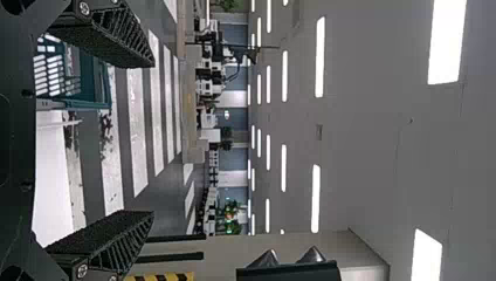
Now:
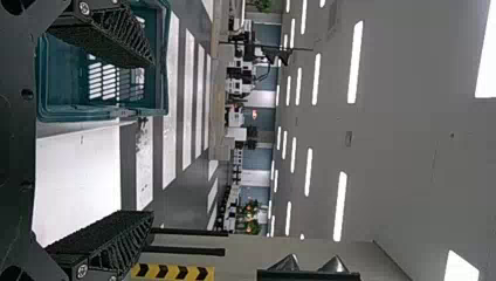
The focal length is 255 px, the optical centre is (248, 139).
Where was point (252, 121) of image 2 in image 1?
[225, 121]
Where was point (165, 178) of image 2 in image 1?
[136, 185]
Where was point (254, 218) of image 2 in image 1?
[234, 218]
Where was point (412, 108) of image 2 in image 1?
[374, 98]
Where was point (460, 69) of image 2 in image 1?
[414, 58]
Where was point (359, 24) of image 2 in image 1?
[321, 20]
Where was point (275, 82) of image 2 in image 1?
[246, 81]
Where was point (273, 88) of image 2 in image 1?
[244, 87]
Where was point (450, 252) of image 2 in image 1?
[417, 230]
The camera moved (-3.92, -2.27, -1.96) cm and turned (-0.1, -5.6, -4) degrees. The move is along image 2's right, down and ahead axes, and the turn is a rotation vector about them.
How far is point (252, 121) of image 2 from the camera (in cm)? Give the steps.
Same point in image 1: (225, 121)
Lens distortion: small
With the camera's turn undone = (225, 121) rotated by (0.1, 5.6, 4) degrees = (251, 120)
Shift in x = 251 − 252 = -1 px, too small to triangulate
Estimated depth ≈ 1246.1 cm
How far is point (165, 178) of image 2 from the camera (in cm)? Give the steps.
Same point in image 1: (136, 185)
Lens distortion: small
With the camera's turn undone = (136, 185) rotated by (0.1, 5.6, 4) degrees = (162, 176)
Shift in x = 162 − 165 = -3 px, too small to triangulate
Estimated depth ≈ 330.5 cm
